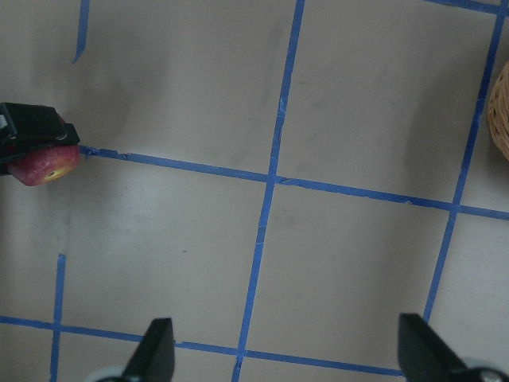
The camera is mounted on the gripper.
1. What's the maroon apple's width? Reply in plain English.
The true width of the maroon apple is 34 millimeters.
